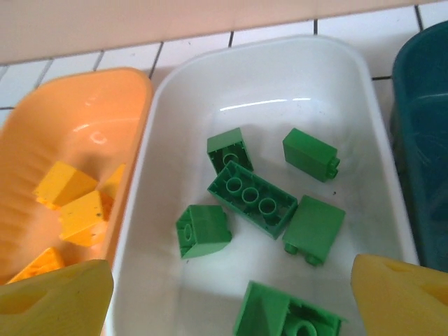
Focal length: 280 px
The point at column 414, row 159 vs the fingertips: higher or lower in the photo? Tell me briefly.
The point at column 414, row 159 is higher in the photo.
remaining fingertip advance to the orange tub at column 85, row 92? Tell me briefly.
226 mm ahead.
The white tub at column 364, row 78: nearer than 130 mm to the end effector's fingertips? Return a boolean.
False
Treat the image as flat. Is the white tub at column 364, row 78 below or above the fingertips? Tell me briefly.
In the image, the white tub at column 364, row 78 is above the fingertips.
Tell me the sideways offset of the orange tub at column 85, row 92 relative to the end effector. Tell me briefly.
Should be 148 mm to the left.
